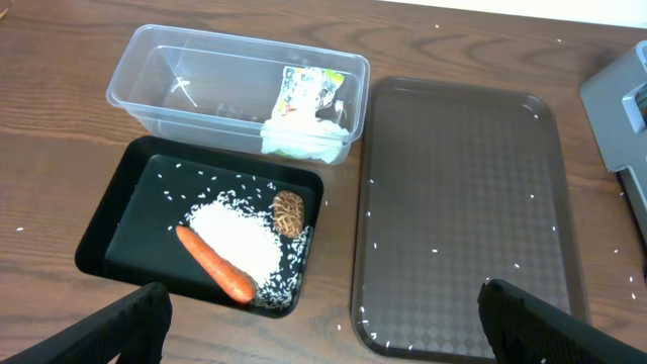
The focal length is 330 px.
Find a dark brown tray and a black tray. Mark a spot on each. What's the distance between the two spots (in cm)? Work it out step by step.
Dark brown tray: at (463, 221), depth ≈ 45.9 cm
Black tray: at (131, 252), depth ≈ 42.0 cm
Difference in the image plane ≈ 44.4 cm
Depth difference = 45.9 − 42.0 = 3.9 cm
Total distance = √(difference in the image plane² + depth difference²) = √(44.4² + 3.9²) = 44.6 cm
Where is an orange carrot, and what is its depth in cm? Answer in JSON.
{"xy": [233, 279], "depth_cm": 39.0}
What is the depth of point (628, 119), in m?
0.475
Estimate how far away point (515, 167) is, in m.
0.494
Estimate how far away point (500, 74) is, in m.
0.564
